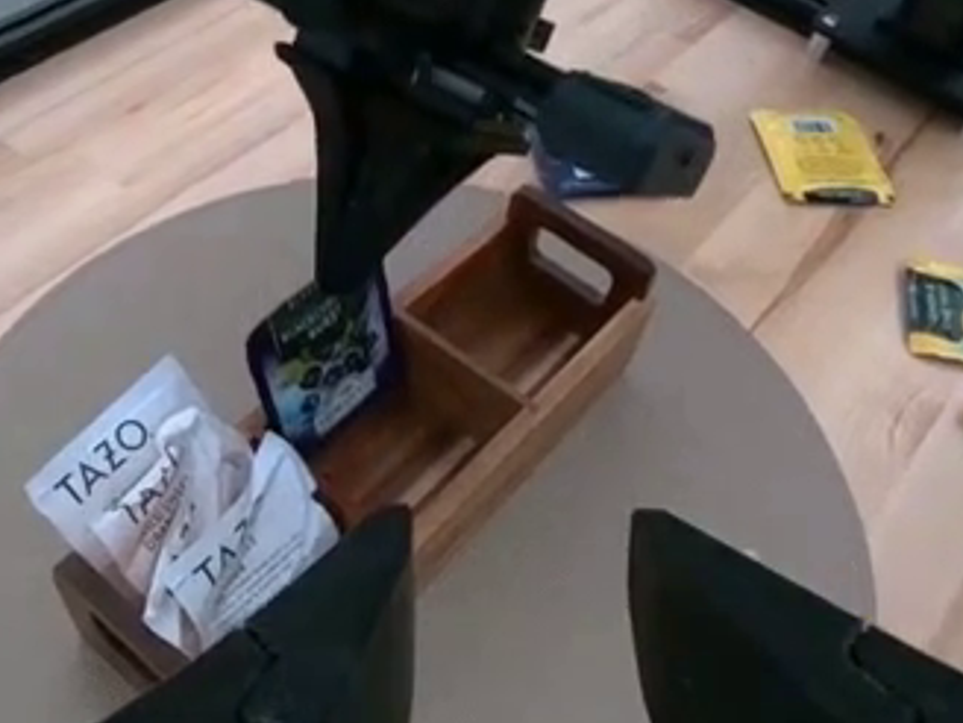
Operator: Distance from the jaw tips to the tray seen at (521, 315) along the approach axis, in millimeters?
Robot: 322
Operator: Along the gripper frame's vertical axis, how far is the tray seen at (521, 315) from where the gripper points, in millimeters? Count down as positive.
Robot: 59
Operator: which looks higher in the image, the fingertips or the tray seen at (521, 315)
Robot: The tray seen at (521, 315).
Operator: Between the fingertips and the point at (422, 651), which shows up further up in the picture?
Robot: The fingertips.
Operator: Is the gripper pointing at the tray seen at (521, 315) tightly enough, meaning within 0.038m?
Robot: No.
